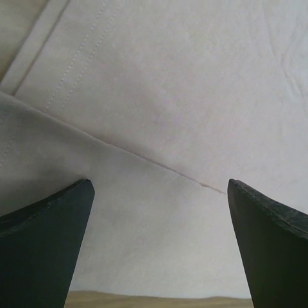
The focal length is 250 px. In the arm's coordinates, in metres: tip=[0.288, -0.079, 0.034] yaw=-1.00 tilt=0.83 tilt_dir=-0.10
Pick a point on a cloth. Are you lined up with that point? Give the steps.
Cloth: at (206, 96)
Where the gripper would land if lowered vertically: (137, 172)
Gap right in the image ≈ 0.059 m
Gap up in the image ≈ 0.049 m
Image right, in the arm's axes = (cos(yaw), sin(yaw)) = (cos(-1.00), sin(-1.00)) = (0.540, -0.841)
Image up, in the arm's axes = (-sin(yaw), cos(yaw)) = (0.841, 0.540)
Move = gap right * image right + gap up * image up = 0.059 * (0.540, -0.841) + 0.049 * (0.841, 0.540) = (0.073, -0.023) m
Goal = tip + move = (0.288, -0.079) + (0.073, -0.023) = (0.361, -0.102) m
Length of the move = sqrt(0.073^2 + (-0.023)^2) = 0.077 m
Lined up (within 0.02 m)? 0.077 >= 0.02, so no
